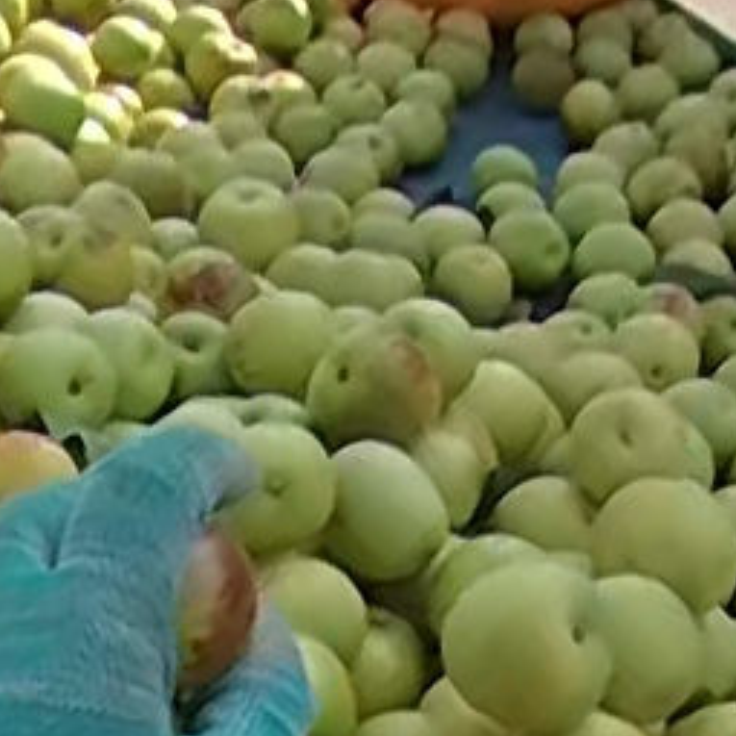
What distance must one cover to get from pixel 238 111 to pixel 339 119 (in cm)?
6.1

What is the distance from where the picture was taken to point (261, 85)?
88.7 cm

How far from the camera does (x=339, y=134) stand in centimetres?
85.6

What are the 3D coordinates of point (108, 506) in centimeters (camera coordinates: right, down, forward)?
(-4.7, 2.5, 29.6)

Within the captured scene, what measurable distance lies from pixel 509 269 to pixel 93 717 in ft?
1.628

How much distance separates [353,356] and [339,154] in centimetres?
36.4

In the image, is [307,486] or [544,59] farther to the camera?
[544,59]

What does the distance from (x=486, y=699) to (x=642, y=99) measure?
60.5 cm

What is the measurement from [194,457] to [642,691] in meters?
0.183

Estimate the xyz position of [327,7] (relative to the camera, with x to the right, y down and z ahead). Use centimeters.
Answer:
(-2.3, -20.4, 95.3)

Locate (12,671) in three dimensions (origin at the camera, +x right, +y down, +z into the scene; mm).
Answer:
(-61, 52, 281)

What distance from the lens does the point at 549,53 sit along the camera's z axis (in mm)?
979

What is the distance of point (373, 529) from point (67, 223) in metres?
0.187

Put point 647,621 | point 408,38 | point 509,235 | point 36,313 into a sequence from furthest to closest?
1. point 408,38
2. point 509,235
3. point 36,313
4. point 647,621

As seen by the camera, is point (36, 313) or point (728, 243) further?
point (728, 243)

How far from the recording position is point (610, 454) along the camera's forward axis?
19.62 inches

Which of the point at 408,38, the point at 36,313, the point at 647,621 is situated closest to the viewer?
the point at 647,621

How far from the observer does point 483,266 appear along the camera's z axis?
2.478ft

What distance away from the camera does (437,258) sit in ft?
2.496

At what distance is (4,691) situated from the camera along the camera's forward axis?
0.280 metres

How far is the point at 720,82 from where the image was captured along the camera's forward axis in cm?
93.5

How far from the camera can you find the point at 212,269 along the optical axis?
0.573 m

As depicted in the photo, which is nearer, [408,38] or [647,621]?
[647,621]
